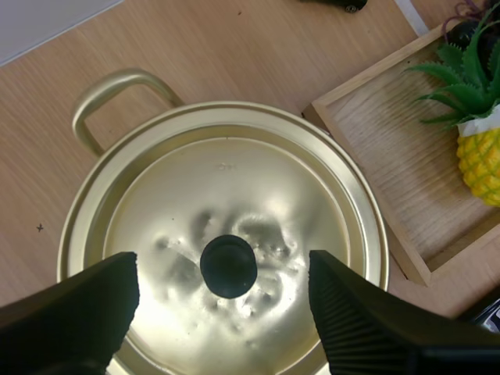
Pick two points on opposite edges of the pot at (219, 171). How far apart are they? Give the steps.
Physical size ≈ 16.7 cm
Opposite edges: (66, 222), (382, 222)
Size in the image = 382 − 66 = 316 px
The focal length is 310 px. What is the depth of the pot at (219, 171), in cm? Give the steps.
Depth = focal length × physical size / size in the image = 310 × 16.7 / 316 = 16.4 cm
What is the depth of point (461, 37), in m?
0.223
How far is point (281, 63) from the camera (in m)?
0.248
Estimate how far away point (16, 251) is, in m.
0.220
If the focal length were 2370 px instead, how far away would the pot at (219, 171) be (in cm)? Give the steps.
Depth = focal length × physical size / size in the image = 2370 × 16.7 / 316 = 125.2 cm
